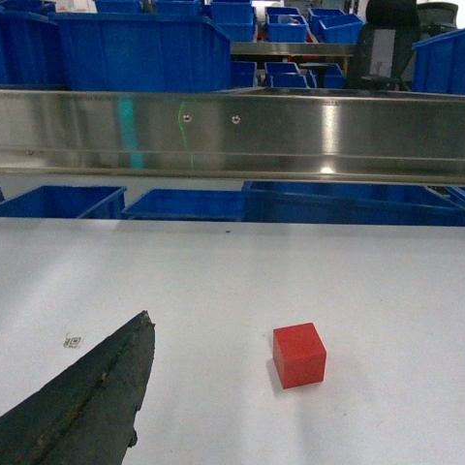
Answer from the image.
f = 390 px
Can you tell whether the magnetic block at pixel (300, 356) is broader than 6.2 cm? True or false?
false
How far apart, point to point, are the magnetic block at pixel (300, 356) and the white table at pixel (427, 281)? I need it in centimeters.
21.6
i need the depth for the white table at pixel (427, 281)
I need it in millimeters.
445
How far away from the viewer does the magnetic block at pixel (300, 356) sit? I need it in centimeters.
30.0
